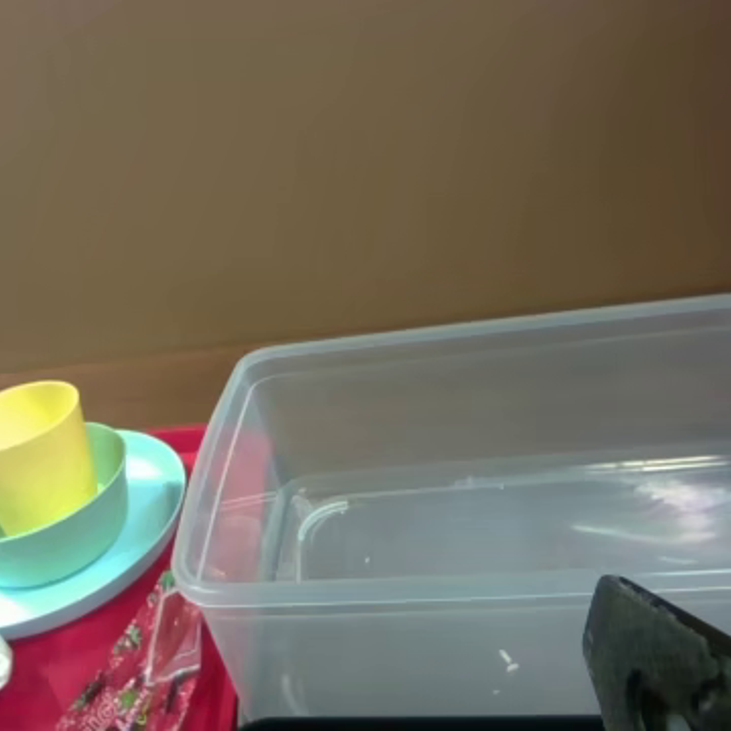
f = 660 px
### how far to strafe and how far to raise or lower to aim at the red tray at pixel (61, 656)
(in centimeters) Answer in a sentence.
Shift 10.1 cm to the left and 18.7 cm down.

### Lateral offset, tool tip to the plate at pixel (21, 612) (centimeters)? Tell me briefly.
Looks like 13.4 cm to the left.

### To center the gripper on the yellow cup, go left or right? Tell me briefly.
Hmm, left.

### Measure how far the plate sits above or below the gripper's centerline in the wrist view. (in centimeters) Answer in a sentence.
Move 19.4 cm down.

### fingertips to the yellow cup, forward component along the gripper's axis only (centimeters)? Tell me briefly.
Still 22.3 cm.

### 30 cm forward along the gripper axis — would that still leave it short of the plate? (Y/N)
N

